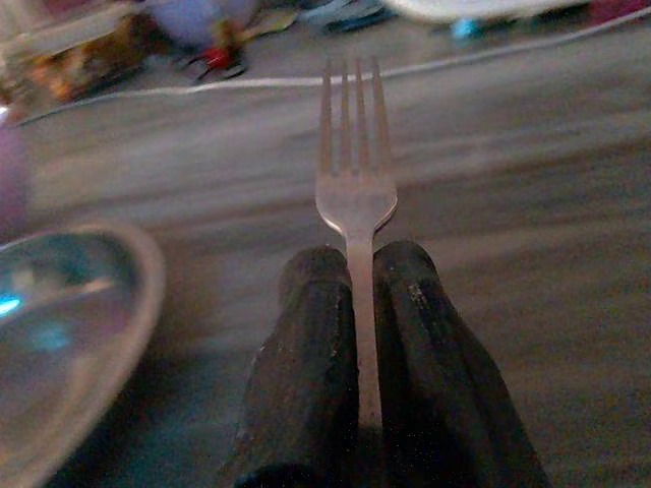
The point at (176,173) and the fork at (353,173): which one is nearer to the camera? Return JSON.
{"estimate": "fork at (353,173)"}
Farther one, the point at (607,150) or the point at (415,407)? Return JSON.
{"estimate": "point at (607,150)"}
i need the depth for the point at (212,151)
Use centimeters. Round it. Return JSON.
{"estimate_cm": 25}
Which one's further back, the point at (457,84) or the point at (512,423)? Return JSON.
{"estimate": "point at (457,84)"}
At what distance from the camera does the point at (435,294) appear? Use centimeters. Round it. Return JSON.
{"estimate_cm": 7}
